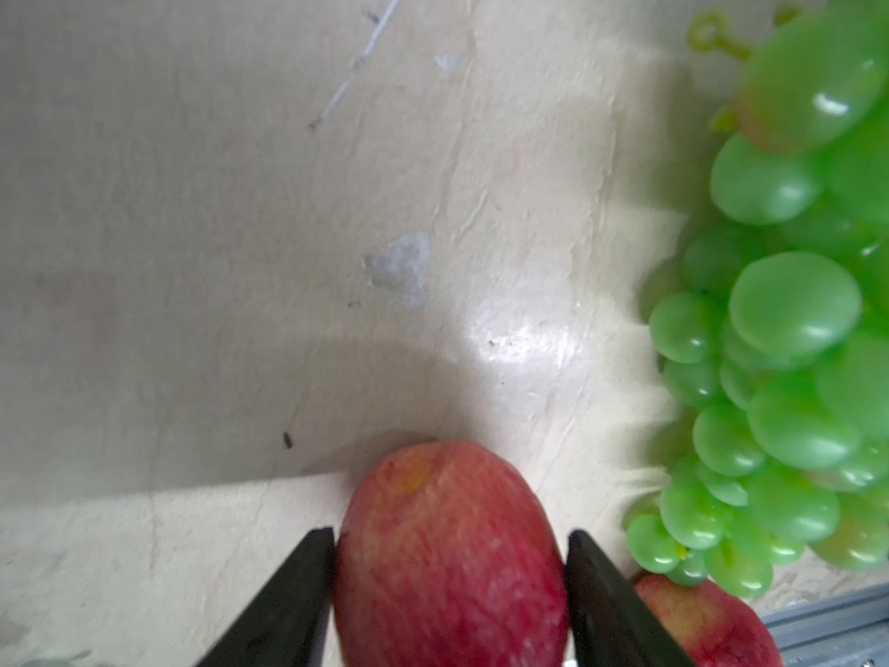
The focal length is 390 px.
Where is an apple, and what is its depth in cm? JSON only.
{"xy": [451, 590], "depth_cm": 7.3}
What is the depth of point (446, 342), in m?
0.107
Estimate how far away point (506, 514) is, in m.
0.084
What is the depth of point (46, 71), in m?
0.068
